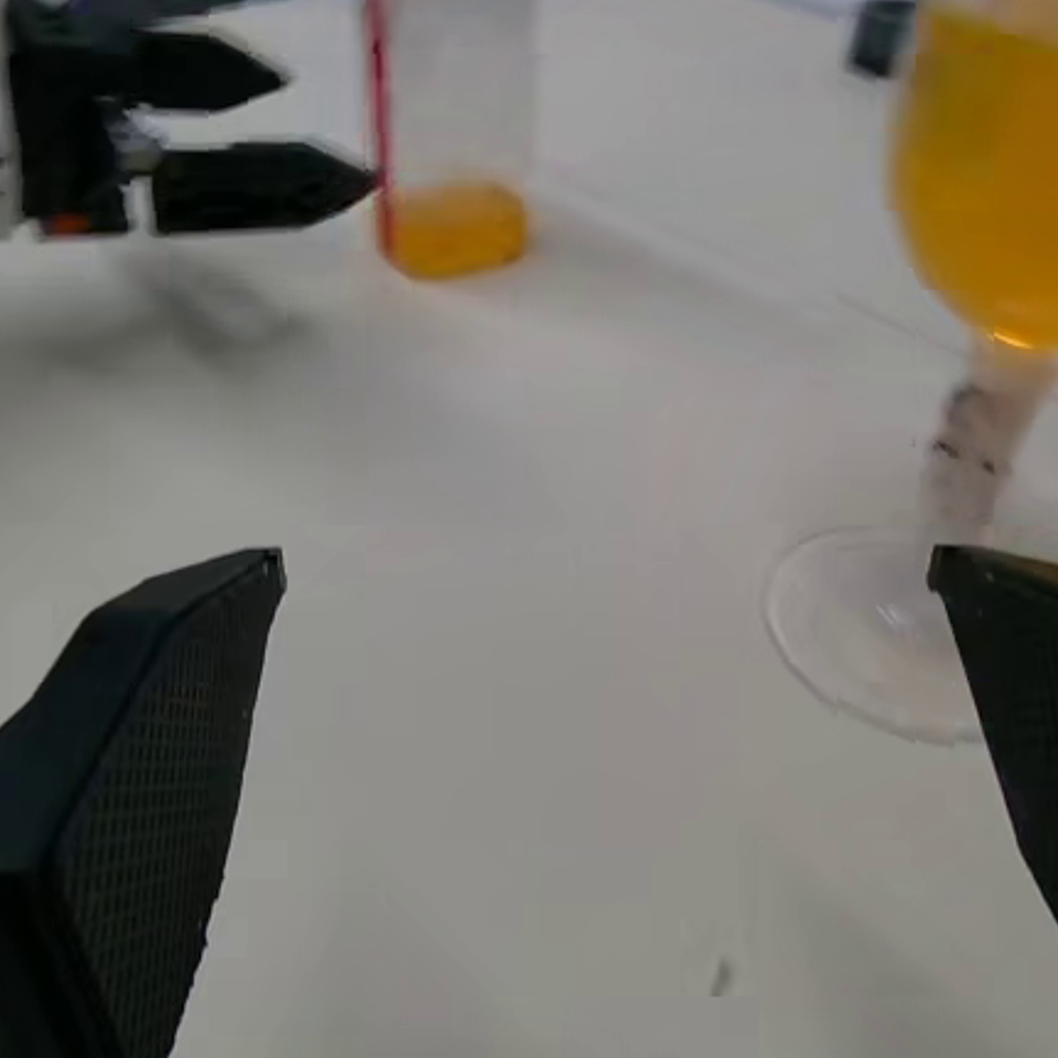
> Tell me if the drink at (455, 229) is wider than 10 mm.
yep
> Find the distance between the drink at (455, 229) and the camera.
It's roughly 36 cm from the lens.
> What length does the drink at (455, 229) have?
I'd say 6 cm.
